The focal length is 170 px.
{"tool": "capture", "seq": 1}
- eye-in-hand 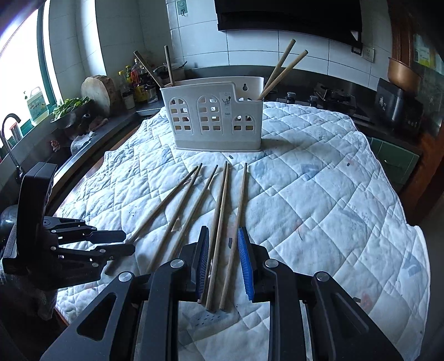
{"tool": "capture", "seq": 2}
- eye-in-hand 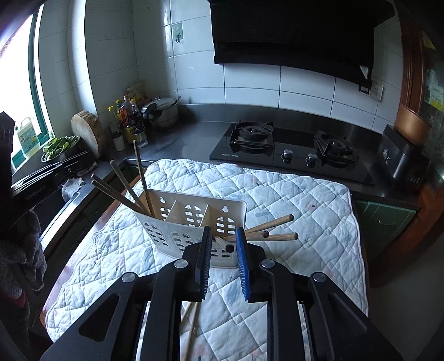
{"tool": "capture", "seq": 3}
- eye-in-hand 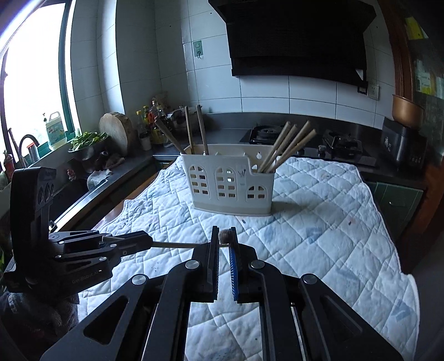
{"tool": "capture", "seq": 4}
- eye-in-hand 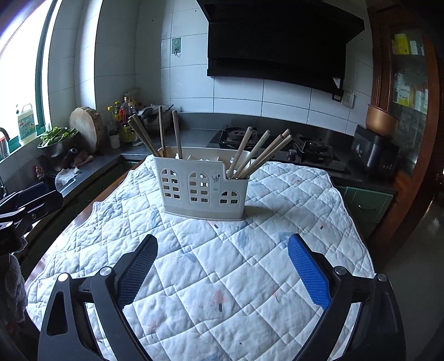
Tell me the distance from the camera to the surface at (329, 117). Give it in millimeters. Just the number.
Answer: 940
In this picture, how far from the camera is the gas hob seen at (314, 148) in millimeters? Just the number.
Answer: 813
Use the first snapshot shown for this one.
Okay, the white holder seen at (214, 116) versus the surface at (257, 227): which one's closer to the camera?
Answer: surface at (257, 227)
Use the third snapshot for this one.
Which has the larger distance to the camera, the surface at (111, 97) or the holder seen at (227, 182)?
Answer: surface at (111, 97)
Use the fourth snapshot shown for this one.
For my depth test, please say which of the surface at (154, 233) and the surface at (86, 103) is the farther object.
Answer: surface at (86, 103)
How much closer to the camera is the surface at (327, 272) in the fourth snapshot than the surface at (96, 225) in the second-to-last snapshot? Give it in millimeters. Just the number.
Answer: 338
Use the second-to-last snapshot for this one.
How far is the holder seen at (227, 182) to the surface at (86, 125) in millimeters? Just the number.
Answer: 1167
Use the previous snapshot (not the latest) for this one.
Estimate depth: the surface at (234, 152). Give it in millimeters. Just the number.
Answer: 369
